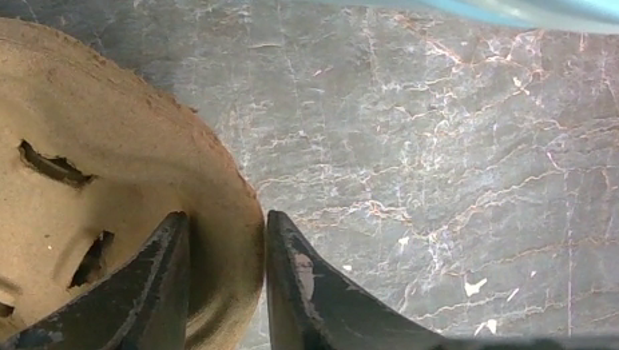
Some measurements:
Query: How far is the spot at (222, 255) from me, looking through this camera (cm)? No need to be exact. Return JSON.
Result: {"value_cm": 14}
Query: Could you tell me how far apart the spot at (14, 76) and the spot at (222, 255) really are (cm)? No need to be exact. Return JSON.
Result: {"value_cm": 7}
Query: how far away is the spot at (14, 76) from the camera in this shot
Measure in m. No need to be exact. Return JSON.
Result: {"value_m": 0.13}
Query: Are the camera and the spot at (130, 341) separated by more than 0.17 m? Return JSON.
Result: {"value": false}
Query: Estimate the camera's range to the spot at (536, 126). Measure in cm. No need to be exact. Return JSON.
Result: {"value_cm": 25}
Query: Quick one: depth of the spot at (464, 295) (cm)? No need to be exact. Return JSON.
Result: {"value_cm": 27}
